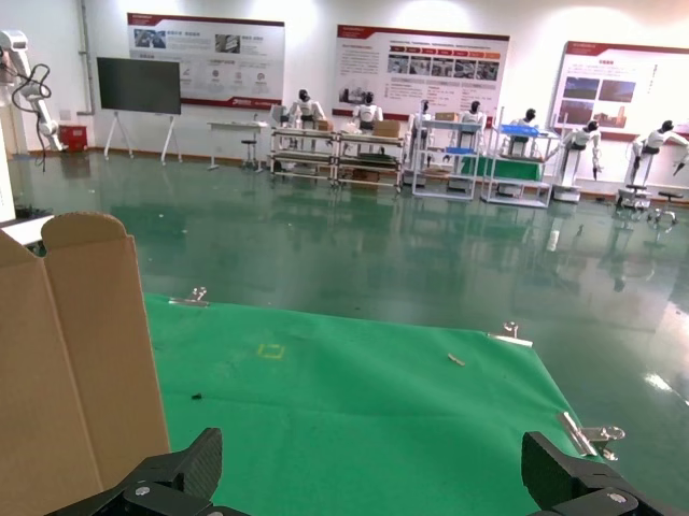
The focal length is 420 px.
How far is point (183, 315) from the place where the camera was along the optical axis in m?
0.750

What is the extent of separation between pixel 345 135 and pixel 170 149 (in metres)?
2.981

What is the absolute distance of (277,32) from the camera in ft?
19.804

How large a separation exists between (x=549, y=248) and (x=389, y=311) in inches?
81.88

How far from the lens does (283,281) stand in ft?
9.430

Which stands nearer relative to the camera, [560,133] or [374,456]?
[374,456]

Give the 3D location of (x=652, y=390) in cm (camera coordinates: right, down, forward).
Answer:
(141.1, 60.1, 192.2)

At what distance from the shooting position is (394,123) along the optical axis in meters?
5.563

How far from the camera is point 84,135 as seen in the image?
645.1 centimetres

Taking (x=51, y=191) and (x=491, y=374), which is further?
(x=51, y=191)

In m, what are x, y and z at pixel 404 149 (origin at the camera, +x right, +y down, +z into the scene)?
(0.754, -1.458, 5.544)

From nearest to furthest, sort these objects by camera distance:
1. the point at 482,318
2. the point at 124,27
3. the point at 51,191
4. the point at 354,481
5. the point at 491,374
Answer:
1. the point at 354,481
2. the point at 491,374
3. the point at 482,318
4. the point at 51,191
5. the point at 124,27

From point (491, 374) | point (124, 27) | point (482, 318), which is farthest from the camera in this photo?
point (124, 27)

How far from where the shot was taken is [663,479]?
4.626 feet

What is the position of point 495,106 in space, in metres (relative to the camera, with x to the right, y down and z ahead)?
(2.033, -2.103, 5.727)

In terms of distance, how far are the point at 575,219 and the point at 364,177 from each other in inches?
109.27

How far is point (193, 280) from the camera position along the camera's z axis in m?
2.771

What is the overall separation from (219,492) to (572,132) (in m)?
6.043

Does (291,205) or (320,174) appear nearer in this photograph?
(291,205)

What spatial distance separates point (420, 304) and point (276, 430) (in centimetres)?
226.5

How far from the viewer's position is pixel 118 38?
636.5 cm

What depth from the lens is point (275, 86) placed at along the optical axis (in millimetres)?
6250

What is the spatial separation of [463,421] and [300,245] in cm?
311.7
